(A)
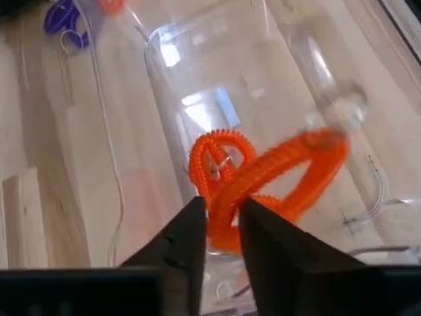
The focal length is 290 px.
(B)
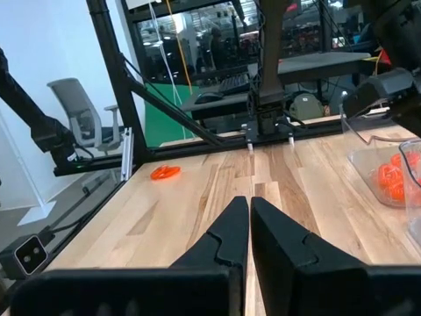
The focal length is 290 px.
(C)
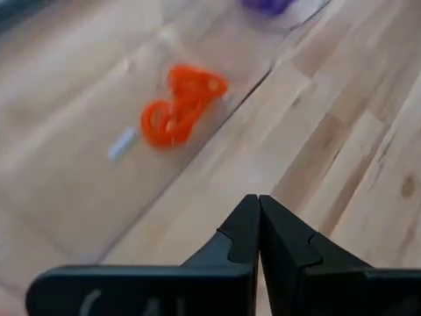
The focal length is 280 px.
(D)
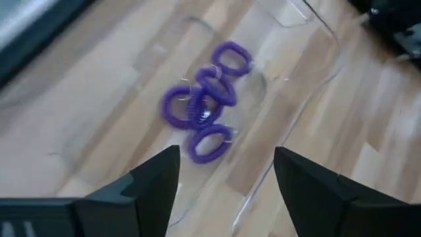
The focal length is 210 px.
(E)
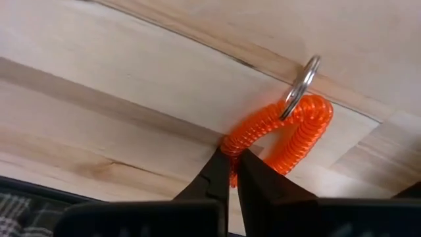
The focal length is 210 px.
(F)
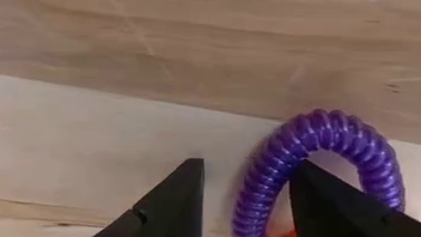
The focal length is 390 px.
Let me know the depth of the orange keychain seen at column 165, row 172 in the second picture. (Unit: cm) 70.1 cm
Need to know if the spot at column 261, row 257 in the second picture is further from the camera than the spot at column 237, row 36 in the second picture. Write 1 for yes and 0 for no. 0
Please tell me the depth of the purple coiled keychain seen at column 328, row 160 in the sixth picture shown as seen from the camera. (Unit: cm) 10.6 cm
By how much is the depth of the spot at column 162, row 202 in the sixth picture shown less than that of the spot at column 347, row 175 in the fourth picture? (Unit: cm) 24.4 cm
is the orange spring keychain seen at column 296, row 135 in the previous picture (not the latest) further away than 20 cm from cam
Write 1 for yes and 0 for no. 0
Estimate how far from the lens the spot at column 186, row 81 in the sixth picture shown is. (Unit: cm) 9.3 cm
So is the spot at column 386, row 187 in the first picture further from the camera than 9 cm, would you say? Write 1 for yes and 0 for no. 1
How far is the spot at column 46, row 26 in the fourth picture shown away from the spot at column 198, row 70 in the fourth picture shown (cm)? 16.6 cm
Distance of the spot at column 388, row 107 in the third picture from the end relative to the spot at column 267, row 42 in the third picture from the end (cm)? 25.6 cm
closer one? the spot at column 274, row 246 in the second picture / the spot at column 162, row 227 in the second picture the spot at column 274, row 246 in the second picture
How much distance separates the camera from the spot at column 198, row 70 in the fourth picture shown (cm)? 26.7 cm
